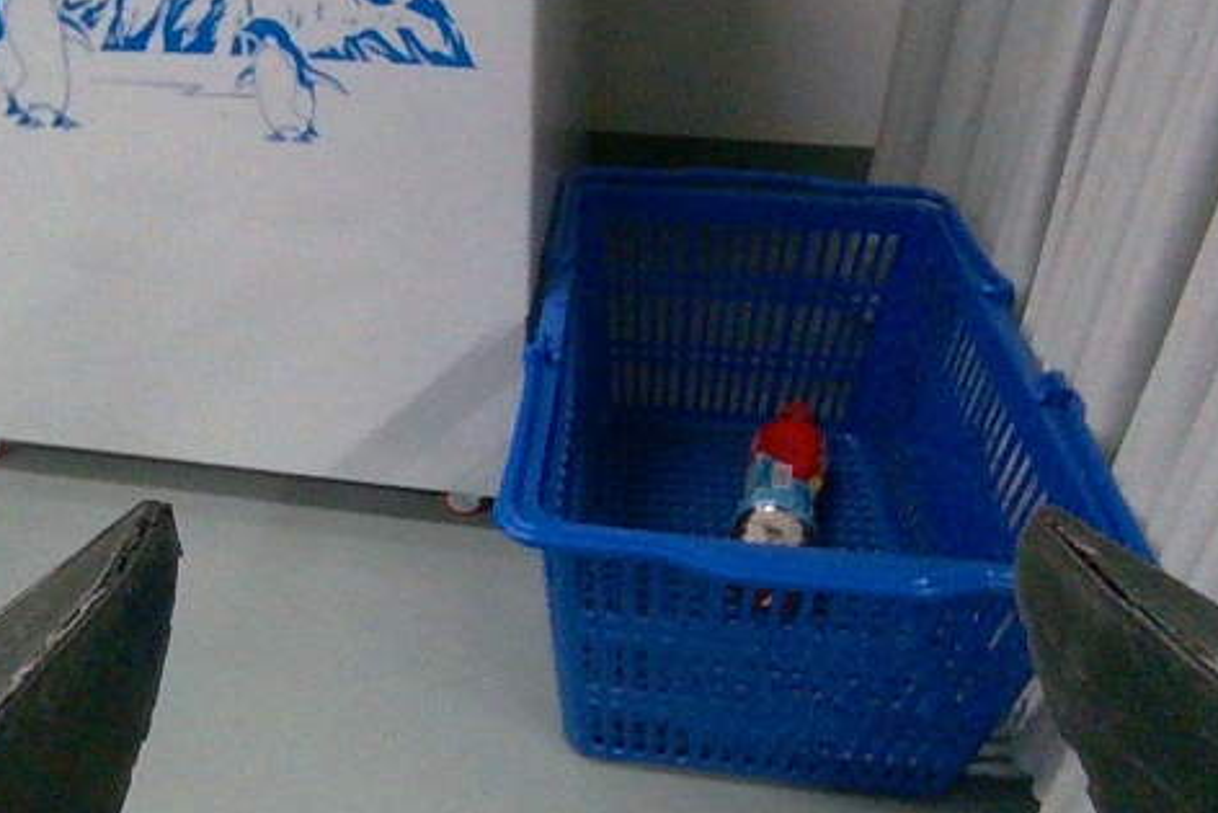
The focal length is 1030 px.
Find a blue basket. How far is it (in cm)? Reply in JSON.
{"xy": [713, 298], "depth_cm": 90.2}
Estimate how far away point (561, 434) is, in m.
0.678
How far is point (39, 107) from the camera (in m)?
0.708
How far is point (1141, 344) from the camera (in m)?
0.543
